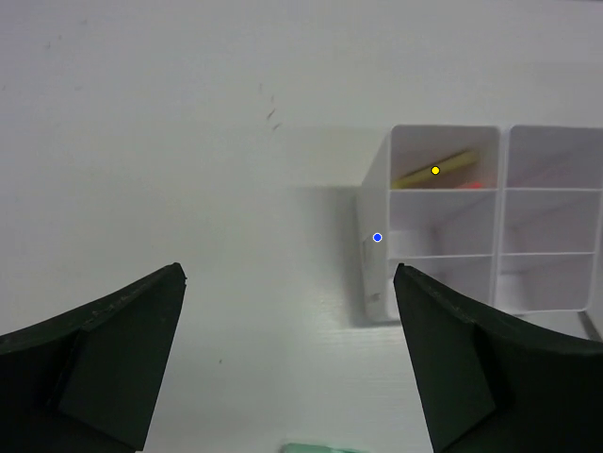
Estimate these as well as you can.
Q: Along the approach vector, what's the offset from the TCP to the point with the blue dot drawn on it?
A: 12 cm.
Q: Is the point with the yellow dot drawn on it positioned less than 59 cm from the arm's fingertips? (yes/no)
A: Yes.
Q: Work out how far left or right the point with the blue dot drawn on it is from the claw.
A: 7 cm right.
